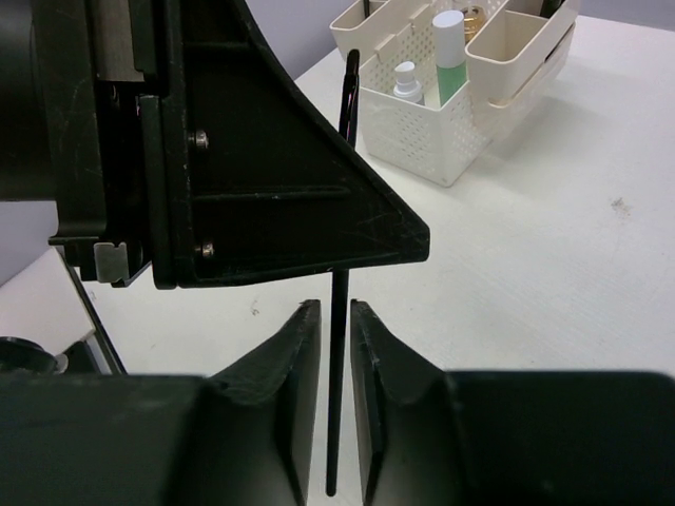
What's the depth to point (101, 298)? A rough figure will do. -> 0.50 m
How far does point (185, 127) lie from the point of view of this shot? A rough figure will do. -> 0.10 m
Work out how far point (127, 429) is from the camera's viewpoint. A rough figure will do. -> 0.03 m
Guess how far point (413, 264) is from the lens. A rough figure will do. -> 0.40 m
For this photo, is point (62, 61) or point (619, 250) closer to the camera? -> point (62, 61)
Not the pixel distance, the real one: how far is point (619, 250) from point (101, 298)? A rough figure will do. -> 0.54 m
how far away is point (258, 109) from the camera in this shot
A rough figure will do. -> 0.11 m
